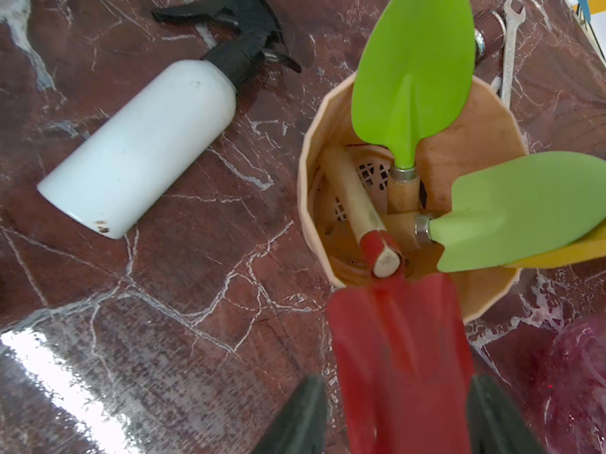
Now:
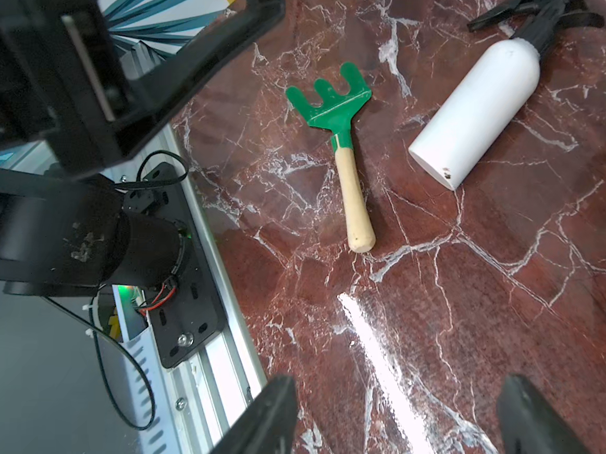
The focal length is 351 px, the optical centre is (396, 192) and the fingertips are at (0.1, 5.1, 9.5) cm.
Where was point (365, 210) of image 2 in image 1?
out of view
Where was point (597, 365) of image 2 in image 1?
[274, 396]
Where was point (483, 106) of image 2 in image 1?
[158, 147]
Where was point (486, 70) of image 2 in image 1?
[164, 100]
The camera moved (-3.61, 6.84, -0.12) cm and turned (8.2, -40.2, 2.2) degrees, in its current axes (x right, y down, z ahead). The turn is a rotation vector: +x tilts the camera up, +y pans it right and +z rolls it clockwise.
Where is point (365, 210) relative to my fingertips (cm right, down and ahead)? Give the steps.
In image 1: out of view, so can't triangulate
Depth ≈ 29.4 cm
Right of the camera = (x − centre x) × depth ÷ focal length = (365 − 396) × 29.4 ÷ 351 = -2.6 cm
Down from the camera = (y − centre y) × depth ÷ focal length = (210 − 192) × 29.4 ÷ 351 = 1.5 cm
From the fingertips = (right, down, depth) − fingertips = (-2.6, 1.5, 29.4) − (0.1, 5.1, 9.5) = (-2.7, -3.6, 19.9) cm
Between the fingers? no
